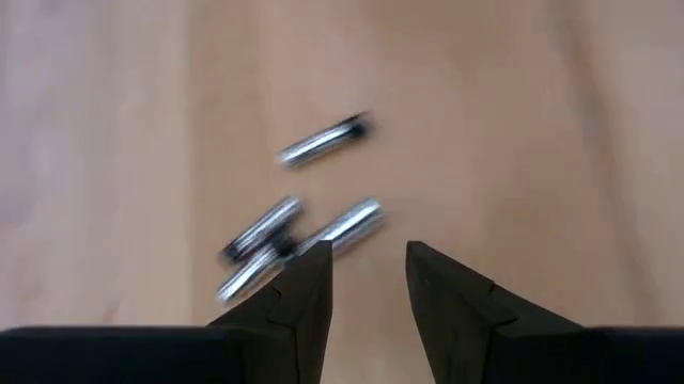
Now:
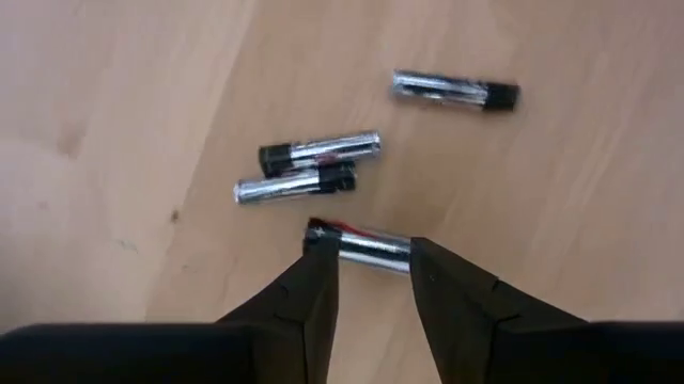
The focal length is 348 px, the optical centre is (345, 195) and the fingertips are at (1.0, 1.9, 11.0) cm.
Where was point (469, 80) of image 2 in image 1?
[330, 126]
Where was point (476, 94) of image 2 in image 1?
[338, 134]
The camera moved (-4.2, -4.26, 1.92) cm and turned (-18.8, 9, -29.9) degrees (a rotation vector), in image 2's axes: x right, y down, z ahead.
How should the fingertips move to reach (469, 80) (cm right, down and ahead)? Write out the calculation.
Match in image 1: (330, 126)
Lens distortion: small
Corrected for the turn = (330, 126) rotated by (18.8, -9, 29.9) degrees = (345, -15)
Parallax in x = 345 - 469 = -124 px
Pixels from centre = 345 - 345 = 0 px
Depth = (focal length * move right - pixels from centre * move ahead) / parallax = (348 * (-4.2) - 0 * 1.92) / (-124) = (-1461.6 - 0) / (-124) = -1461.6 / (-124) = 11.8 cm
Right of the camera = (x - centre x) * depth / focal length = (469 - 345) * 11.8 / 348 = 4.2 cm
Down from the camera = (y - centre y) * depth / focal length = (80 - 195) * 11.8 / 348 = -3.9 cm
From the fingertips = (right, down, depth) - fingertips = (4.2, -3.9, 11.8) - (1.0, 1.9, 11.0) = (3.2, -5.8, 0.8) cm
Between the fingers? no
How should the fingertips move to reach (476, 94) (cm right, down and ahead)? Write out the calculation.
Match in image 1: (338, 134)
Lens distortion: small
Corrected for the turn = (338, 134) rotated by (18.8, -9, 29.9) degrees = (348, -1)
Parallax in x = 348 - 476 = -128 px
Pixels from centre = 348 - 345 = 3 px
Depth = (focal length * move right - pixels from centre * move ahead) / parallax = (348 * (-4.2) - 3 * 1.92) / (-128) = (-1461.6 - 5.76) / (-128) = -1467.36 / (-128) = 11.5 cm
Right of the camera = (x - centre x) * depth / focal length = (476 - 345) * 11.5 / 348 = 4.3 cm
Down from the camera = (y - centre y) * depth / focal length = (94 - 195) * 11.5 / 348 = -3.3 cm
From the fingertips = (right, down, depth) - fingertips = (4.3, -3.3, 11.5) - (1.0, 1.9, 11.0) = (3.3, -5.2, 0.5) cm
Between the fingers? no
